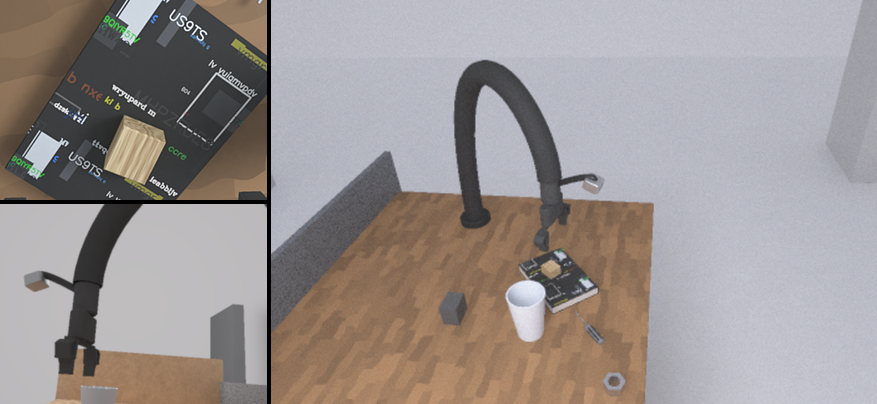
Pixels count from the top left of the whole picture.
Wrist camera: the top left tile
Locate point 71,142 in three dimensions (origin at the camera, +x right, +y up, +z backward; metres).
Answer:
(-0.048, -0.033, -0.292)

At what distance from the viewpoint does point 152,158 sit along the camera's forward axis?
0.885ft

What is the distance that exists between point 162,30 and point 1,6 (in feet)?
0.394

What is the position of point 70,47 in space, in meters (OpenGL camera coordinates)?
(-0.048, 0.040, -0.292)

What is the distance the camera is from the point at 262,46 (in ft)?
0.958

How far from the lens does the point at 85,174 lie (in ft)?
0.985

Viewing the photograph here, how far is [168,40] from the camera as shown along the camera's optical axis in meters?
0.270

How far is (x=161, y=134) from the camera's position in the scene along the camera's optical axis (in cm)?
27.9

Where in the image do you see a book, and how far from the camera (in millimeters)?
[151,84], 279 millimeters

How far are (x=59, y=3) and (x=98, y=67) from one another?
5.6cm

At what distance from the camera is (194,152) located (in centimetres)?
29.5

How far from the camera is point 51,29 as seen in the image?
28.8 centimetres

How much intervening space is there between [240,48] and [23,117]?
0.175 metres

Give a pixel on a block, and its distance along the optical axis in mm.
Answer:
(134,150), 268 mm

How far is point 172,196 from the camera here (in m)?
0.306
